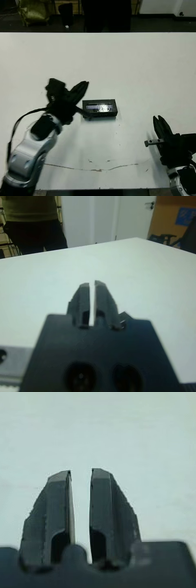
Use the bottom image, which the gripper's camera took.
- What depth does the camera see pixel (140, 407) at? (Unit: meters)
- It's 0.358 m away.
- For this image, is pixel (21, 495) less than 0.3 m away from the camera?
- yep
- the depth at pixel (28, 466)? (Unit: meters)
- The camera is 0.222 m from pixel (28, 466).
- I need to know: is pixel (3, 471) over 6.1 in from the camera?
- yep
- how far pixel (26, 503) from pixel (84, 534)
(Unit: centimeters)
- About 5.3 cm, straight-line.
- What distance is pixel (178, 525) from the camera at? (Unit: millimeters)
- That's 171 mm.
